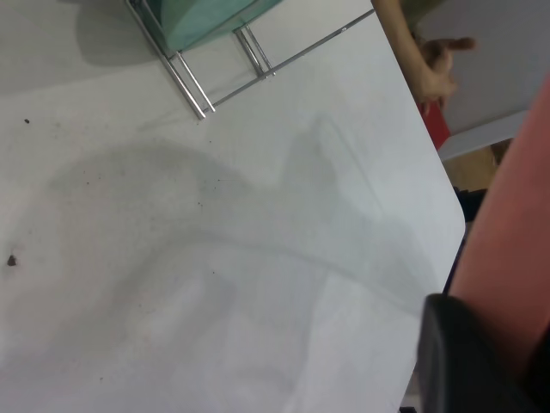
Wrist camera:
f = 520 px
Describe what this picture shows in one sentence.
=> A tilted view of a white tabletop with shadows and small dark specks, a green object by a metal wire rack at the top, a person's hand beyond the table edge, and a blurry pinkish and black shape at the right.
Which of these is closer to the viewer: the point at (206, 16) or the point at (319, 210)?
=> Pretty sure it's the point at (206, 16).
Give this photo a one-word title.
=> Tabletop
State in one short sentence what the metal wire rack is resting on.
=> The metal wire rack is on a white table.
